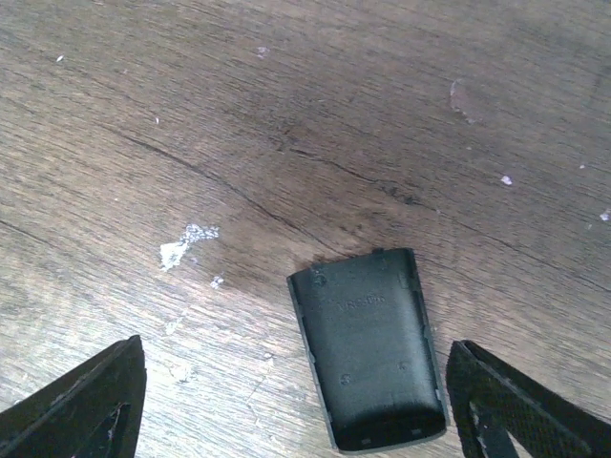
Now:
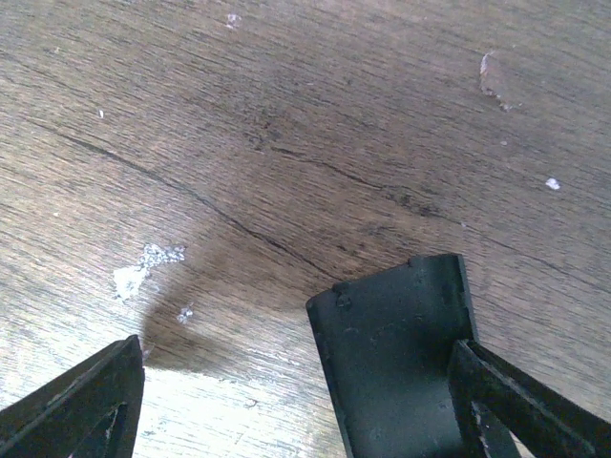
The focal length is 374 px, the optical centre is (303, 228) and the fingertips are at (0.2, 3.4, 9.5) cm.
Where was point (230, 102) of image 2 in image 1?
[259, 113]
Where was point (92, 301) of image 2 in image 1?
[141, 270]
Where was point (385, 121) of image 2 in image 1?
[378, 130]
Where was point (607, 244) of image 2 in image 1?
[549, 228]
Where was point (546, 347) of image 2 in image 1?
[504, 310]
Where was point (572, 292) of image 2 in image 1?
[523, 265]
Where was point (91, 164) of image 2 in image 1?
[146, 160]
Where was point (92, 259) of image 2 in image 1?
[143, 235]
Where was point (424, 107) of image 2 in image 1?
[408, 120]
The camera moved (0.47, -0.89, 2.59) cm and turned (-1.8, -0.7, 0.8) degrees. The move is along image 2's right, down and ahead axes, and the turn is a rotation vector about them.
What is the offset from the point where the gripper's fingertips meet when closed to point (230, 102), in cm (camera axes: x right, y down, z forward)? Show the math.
In image 1: (259, 113)
Lens distortion: small
Corrected for the turn = (259, 113) rotated by (1.8, 0.7, -0.8) degrees = (262, 101)
Shift in x = 262 - 230 = 32 px
Pixels from centre = 262 - 303 = -41 px
Depth = (focal length * move right - pixels from centre * move ahead) / shift = (374 * 0.47 - (-41) * 2.59) / 32 = (175.78 - (-106.19)) / 32 = 281.97 / 32 = 8.8 cm
Right of the camera = (x - centre x) * depth / focal length = (230 - 303) * 8.8 / 374 = -1.7 cm
Down from the camera = (y - centre y) * depth / focal length = (102 - 228) * 8.8 / 374 = -3.0 cm
From the fingertips = (right, down, depth) - fingertips = (-1.7, -3.0, 8.8) - (0.2, 3.4, 9.5) = (-1.9, -6.4, -0.7) cm
Would the fingertips close on that exact spot? no
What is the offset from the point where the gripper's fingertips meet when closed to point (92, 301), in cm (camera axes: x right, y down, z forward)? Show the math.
In image 1: (141, 270)
Lens distortion: small
Corrected for the turn = (141, 270) rotated by (1.8, 0.7, -0.8) degrees = (147, 260)
Shift in x = 147 - 92 = 55 px
Pixels from centre = 147 - 303 = -156 px
Depth = (focal length * move right - pixels from centre * move ahead) / shift = (374 * 0.47 - (-156) * 2.59) / 55 = (175.78 - (-404.04)) / 55 = 579.82 / 55 = 10.5 cm
Right of the camera = (x - centre x) * depth / focal length = (92 - 303) * 10.5 / 374 = -5.9 cm
Down from the camera = (y - centre y) * depth / focal length = (301 - 228) * 10.5 / 374 = 2.0 cm
From the fingertips = (right, down, depth) - fingertips = (-5.9, 2.0, 10.5) - (0.2, 3.4, 9.5) = (-6.1, -1.4, 1.0) cm
Would the fingertips close on that exact spot? no
